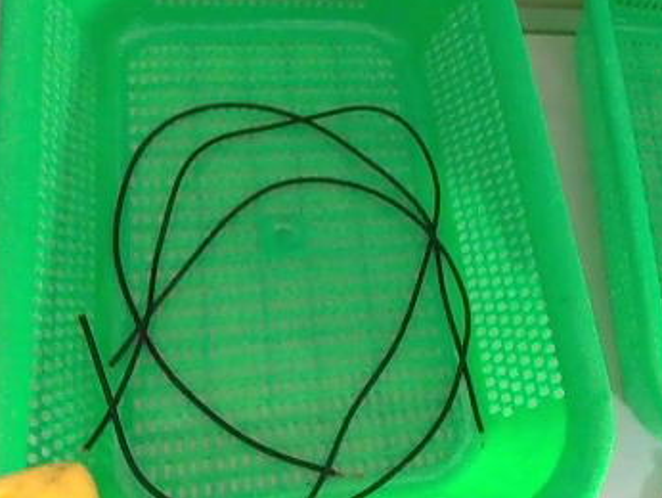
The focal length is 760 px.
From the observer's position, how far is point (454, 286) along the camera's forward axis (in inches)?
17.45

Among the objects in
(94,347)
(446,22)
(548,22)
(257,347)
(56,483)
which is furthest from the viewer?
(548,22)

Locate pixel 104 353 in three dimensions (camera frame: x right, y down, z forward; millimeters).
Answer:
(-116, 54, 406)

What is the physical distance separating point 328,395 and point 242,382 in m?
0.047

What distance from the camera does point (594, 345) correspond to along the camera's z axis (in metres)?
0.342

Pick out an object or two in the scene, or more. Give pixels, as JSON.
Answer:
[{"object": "black wire", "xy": [439, 280]}]

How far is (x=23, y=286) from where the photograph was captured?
331mm

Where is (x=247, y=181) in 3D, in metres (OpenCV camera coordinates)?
(-0.049, -0.041, 0.457)

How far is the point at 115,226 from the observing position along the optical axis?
17.05 inches

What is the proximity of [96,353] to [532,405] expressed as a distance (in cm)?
21.7

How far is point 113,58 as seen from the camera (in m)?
0.470

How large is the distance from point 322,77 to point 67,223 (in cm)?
18.7

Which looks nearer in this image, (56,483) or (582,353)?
(56,483)

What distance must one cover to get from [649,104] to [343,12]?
0.226m

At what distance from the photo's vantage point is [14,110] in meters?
0.354

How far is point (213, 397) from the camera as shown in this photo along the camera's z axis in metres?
0.410

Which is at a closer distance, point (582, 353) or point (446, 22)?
point (582, 353)

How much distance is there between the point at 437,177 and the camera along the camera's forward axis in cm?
46.0
